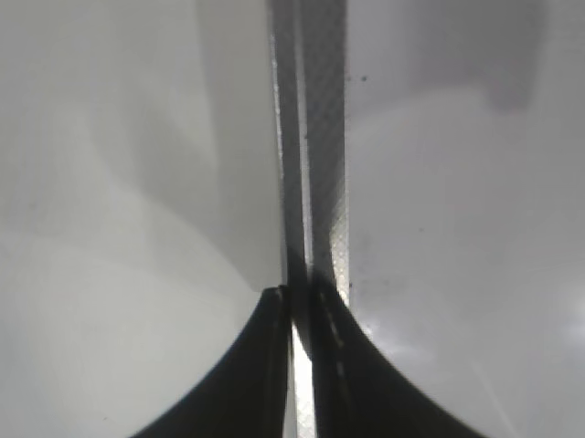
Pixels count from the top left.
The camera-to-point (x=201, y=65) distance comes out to 4.7 in.
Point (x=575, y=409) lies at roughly 6.8 in from the camera.
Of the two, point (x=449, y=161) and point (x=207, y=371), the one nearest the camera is point (x=449, y=161).
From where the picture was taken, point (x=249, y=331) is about 3.7 in away.
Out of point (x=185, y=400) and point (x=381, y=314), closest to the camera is point (x=185, y=400).
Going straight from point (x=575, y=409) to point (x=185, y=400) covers 6.6 in.
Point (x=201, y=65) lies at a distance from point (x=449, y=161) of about 3.0 in.
